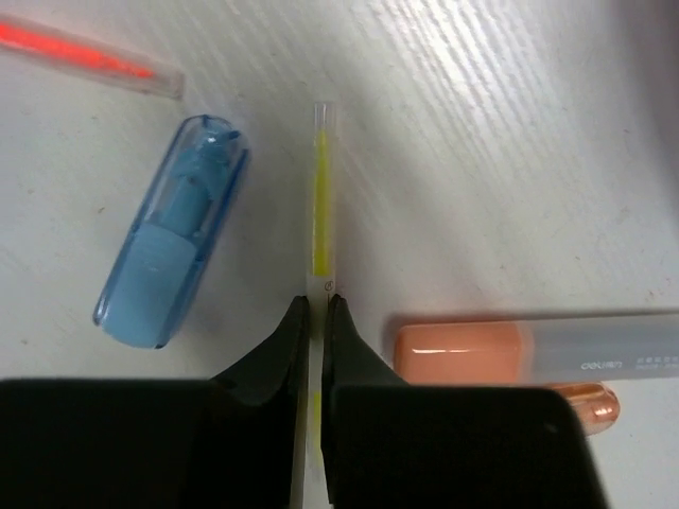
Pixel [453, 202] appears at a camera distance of 13 cm.
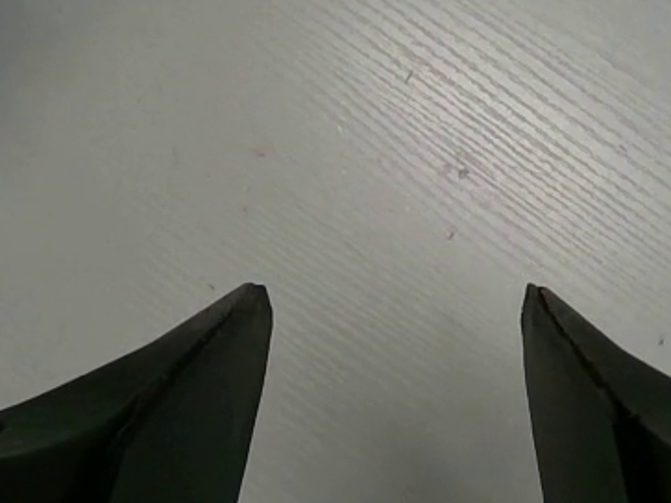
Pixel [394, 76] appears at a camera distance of 26 cm.
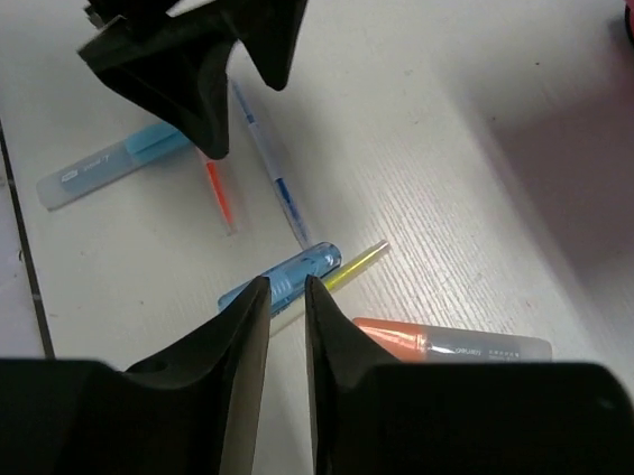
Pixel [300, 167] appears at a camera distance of 31 cm.
